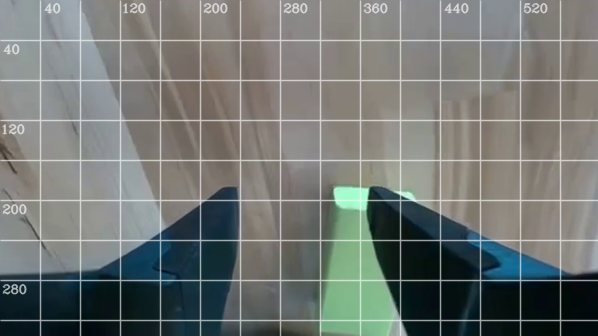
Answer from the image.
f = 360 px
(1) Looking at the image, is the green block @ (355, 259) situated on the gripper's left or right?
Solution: right
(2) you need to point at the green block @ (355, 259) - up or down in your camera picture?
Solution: down
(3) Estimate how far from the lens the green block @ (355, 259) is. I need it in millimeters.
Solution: roughly 132 millimetres
